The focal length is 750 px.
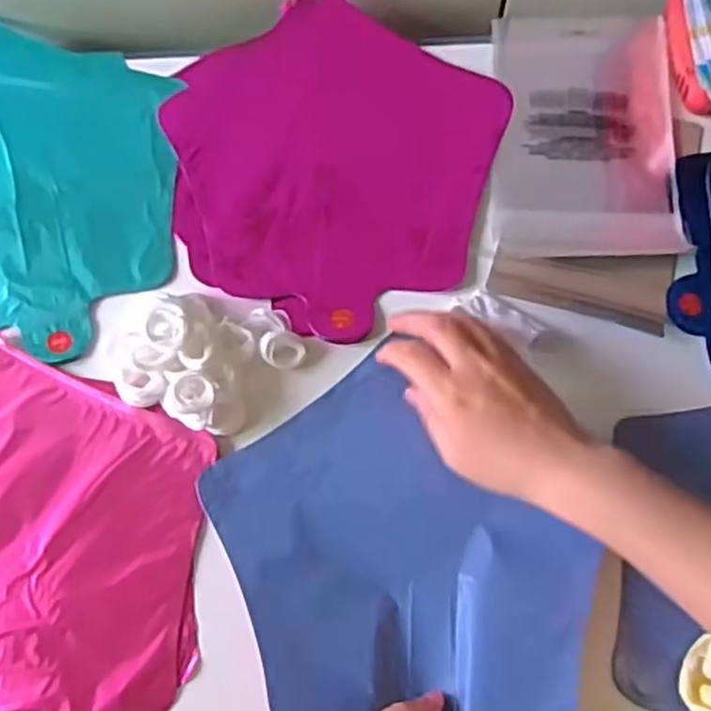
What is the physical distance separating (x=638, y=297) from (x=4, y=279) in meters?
0.419

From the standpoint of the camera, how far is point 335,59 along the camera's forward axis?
551 millimetres

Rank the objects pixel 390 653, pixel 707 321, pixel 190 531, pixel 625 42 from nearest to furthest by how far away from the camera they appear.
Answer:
pixel 390 653
pixel 190 531
pixel 707 321
pixel 625 42

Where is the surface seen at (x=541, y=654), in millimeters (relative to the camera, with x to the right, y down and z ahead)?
(101, 162, 388)

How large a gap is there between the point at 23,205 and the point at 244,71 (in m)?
0.183

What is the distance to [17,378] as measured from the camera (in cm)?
47.5

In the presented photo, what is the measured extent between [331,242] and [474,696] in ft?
0.966

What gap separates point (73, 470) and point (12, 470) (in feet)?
0.125

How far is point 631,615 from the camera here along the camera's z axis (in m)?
0.417

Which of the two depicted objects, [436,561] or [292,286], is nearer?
[436,561]

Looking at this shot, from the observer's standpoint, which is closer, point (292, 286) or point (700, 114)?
point (292, 286)

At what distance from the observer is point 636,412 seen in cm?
46.0

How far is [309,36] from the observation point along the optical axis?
56.7cm

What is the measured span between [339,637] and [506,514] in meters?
0.121

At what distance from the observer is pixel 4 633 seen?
0.419 metres

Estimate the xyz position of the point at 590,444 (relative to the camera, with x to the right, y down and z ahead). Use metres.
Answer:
(0.124, 0.048, 0.387)

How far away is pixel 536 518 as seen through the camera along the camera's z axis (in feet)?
1.400

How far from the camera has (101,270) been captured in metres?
0.507

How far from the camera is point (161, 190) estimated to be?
0.529 metres

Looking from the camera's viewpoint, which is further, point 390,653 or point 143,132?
point 143,132

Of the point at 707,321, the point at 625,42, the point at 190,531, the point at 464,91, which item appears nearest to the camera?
the point at 190,531

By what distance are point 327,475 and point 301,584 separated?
0.226ft

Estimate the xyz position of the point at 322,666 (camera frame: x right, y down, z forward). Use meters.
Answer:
(-0.017, 0.167, 0.385)
